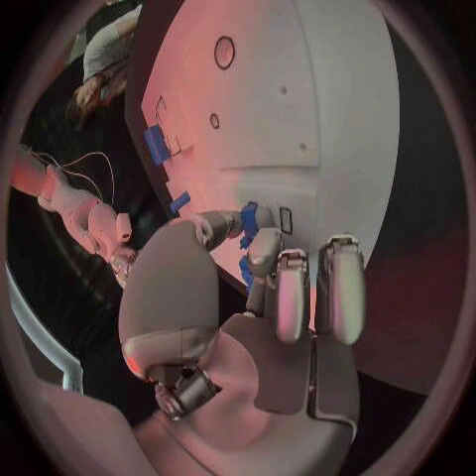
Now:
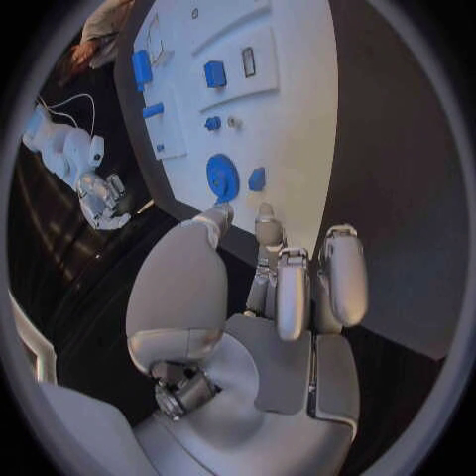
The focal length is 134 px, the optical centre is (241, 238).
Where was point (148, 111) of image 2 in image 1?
[175, 204]
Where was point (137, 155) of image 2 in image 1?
[160, 199]
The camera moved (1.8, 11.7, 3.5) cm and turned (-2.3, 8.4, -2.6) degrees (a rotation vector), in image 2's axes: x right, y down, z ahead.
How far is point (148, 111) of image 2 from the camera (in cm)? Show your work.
In image 1: (175, 204)
Lens distortion: too large to triangulate
Depth ≈ 15.9 cm
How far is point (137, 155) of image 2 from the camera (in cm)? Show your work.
In image 1: (160, 199)
Lens distortion: too large to triangulate
Depth ≈ 45.8 cm
